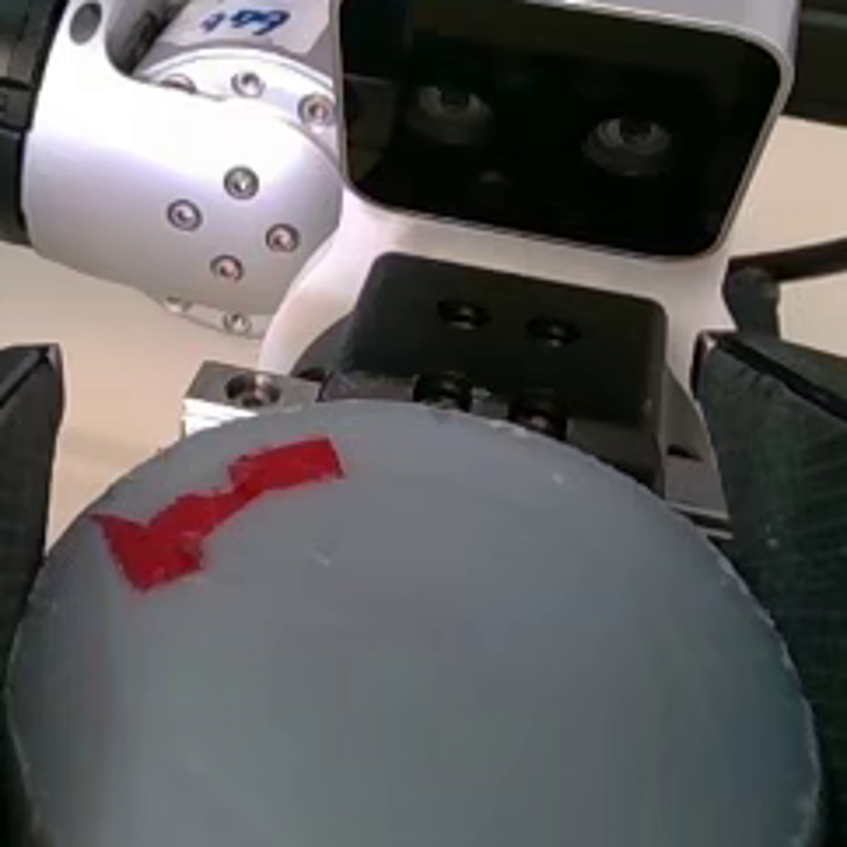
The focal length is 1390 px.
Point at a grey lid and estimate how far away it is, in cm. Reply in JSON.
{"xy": [428, 792], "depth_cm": 7.1}
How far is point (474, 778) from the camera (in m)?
0.07
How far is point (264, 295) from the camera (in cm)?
22.4
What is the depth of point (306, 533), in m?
0.08
